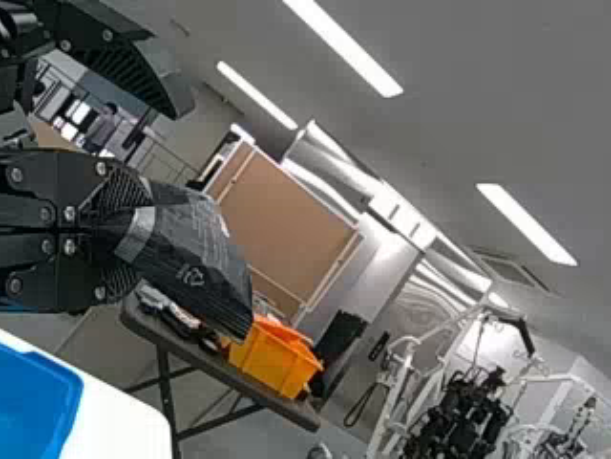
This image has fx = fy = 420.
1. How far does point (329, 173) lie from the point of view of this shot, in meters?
5.021 meters.
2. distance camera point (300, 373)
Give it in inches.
57.9 inches.
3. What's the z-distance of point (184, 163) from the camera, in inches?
225.6 inches.
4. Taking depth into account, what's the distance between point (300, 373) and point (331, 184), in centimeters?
375.4 centimeters.
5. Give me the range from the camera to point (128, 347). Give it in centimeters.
203.5 centimeters.
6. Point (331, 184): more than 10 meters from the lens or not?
No.
